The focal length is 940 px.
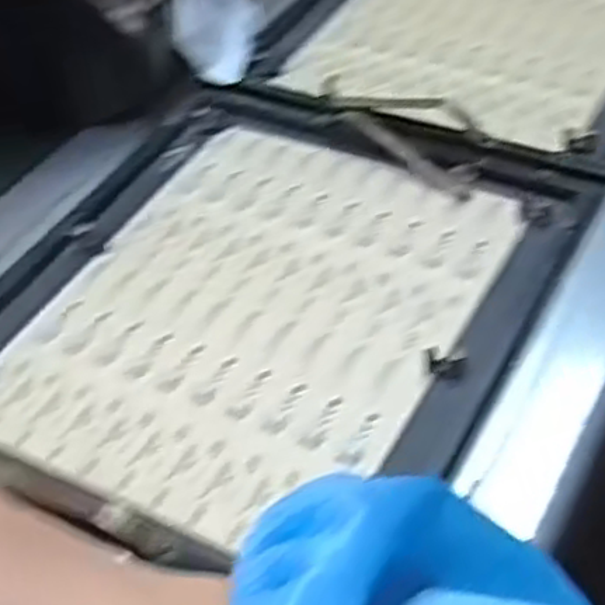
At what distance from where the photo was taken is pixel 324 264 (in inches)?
20.18

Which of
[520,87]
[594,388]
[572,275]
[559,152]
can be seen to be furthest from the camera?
[520,87]

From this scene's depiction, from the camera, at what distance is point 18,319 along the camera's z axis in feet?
1.66

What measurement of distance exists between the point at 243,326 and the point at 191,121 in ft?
0.57

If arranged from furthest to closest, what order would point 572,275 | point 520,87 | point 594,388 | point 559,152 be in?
point 520,87, point 559,152, point 572,275, point 594,388

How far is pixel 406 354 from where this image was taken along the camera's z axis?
45.9 centimetres

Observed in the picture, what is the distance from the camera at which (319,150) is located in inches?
22.99

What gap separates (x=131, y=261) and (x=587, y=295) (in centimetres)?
24.6

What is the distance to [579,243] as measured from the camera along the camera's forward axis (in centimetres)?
49.1

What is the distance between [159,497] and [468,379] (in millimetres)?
153

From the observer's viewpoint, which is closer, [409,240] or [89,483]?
[89,483]

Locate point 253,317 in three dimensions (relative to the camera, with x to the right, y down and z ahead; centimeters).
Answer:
(-2.5, 0.8, 49.1)

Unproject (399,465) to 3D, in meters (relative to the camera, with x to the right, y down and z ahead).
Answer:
(0.043, 0.072, 0.412)

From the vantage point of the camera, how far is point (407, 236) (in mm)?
522

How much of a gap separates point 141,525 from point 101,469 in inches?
2.06

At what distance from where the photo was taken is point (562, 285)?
46.9 centimetres

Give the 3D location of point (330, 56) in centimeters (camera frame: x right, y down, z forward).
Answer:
(1.9, -16.7, 64.8)

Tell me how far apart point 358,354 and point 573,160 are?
184 millimetres

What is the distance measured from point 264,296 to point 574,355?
0.539ft

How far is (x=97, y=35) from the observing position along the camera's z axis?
0.56 m

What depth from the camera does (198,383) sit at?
1.521 feet

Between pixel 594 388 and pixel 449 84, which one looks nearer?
pixel 594 388

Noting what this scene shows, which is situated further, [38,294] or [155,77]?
[155,77]
